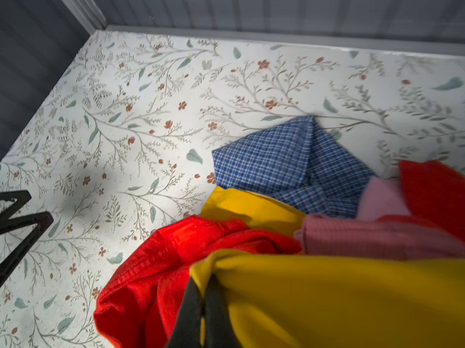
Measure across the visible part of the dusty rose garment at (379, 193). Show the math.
Real span ≈ 3.3 cm
Edges: (377, 177), (383, 215)
Apparent span = sqrt((383 - 377)^2 + (215 - 177)^2) = 38 px
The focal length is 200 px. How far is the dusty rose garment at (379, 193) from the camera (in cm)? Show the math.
Depth = focal length * real span / apparent span = 200 * 3.3 / 38 = 17.4 cm
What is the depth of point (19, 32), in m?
0.457
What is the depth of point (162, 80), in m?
0.384
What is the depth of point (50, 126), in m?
0.453
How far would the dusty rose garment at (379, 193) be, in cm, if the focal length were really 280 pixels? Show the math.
Depth = focal length * real span / apparent span = 280 * 3.3 / 38 = 24.3 cm
